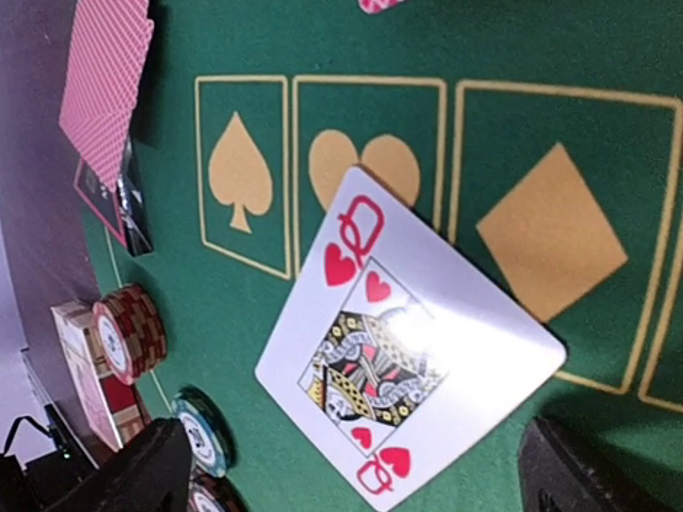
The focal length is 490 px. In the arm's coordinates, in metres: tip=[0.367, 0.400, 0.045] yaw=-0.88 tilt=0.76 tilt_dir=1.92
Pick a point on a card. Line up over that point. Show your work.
Card: pixel (400, 355)
Where the gripper would land: (424, 399)
Offset right in the image ≈ -0.007 m
Offset up in the image ≈ 0.010 m
Image right, in the arm's axes = (cos(yaw), sin(yaw)) = (cos(-0.88), sin(-0.88)) = (0.637, -0.771)
Image up, in the arm's axes = (-sin(yaw), cos(yaw)) = (0.771, 0.637)
Move = offset right × image right + offset up × image up = -0.007 × (0.637, -0.771) + 0.010 × (0.771, 0.637) = (0.003, 0.012) m
Target = tip + move = (0.367, 0.400) + (0.003, 0.012) = (0.370, 0.412) m
Length of the move = √(0.003² + 0.012²) = 0.012 m
Already lined up (within 0.02 m)? 0.012 < 0.02, so yes
